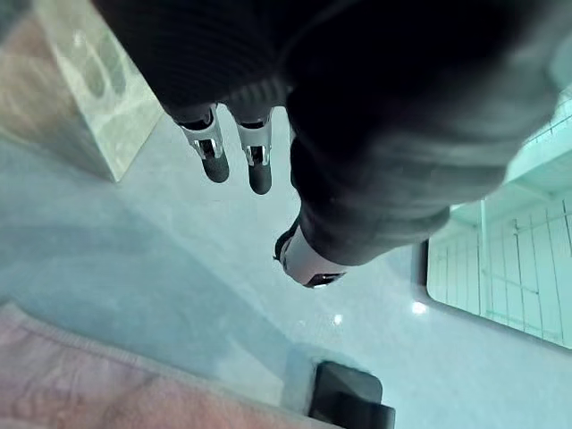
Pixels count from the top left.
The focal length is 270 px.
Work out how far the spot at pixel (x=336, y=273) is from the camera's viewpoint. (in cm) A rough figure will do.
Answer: about 10 centimeters
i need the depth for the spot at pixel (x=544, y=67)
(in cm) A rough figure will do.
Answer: about 4 centimeters
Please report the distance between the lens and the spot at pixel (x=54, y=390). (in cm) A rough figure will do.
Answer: about 16 centimeters
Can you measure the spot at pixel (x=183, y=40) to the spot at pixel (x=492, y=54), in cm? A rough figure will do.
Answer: about 6 centimeters
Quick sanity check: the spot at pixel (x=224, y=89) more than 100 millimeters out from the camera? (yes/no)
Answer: no
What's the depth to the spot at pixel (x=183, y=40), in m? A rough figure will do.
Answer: about 0.06 meters
